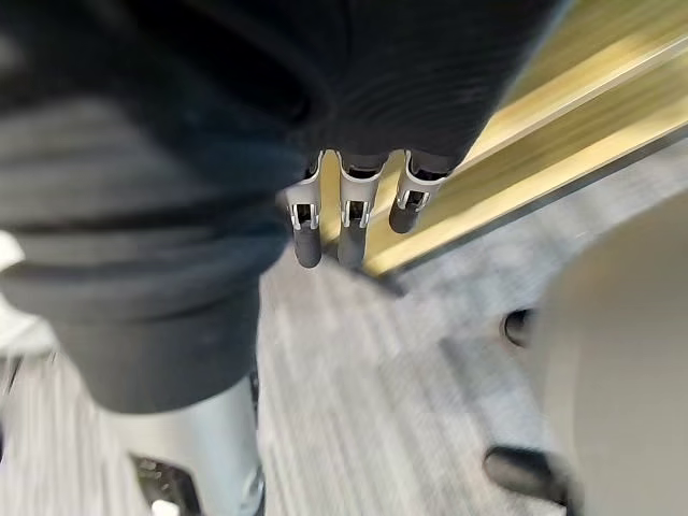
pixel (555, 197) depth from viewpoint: 525 millimeters
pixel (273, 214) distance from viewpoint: 58 millimeters
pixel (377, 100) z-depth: 62 millimeters
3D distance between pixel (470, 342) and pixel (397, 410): 174 millimeters
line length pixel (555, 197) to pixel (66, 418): 1421 millimeters
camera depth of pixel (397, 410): 572 millimeters
